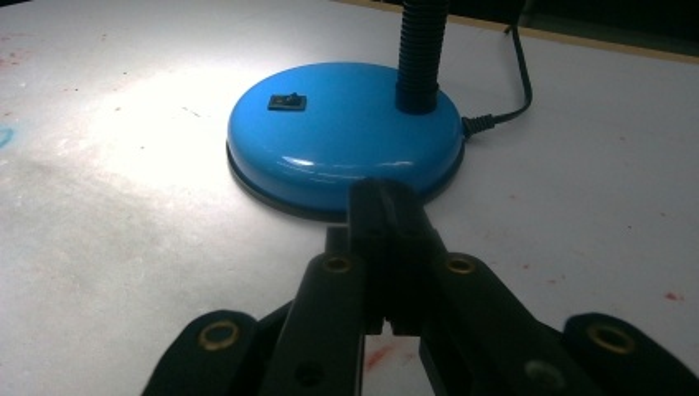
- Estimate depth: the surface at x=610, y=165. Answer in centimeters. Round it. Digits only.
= 21
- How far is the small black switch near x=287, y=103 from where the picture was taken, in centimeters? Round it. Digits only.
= 21
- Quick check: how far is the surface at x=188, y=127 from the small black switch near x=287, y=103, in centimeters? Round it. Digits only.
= 8
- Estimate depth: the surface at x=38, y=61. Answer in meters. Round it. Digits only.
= 0.31
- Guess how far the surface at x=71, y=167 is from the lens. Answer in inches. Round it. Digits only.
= 8
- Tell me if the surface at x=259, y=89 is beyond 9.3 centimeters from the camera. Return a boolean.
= True
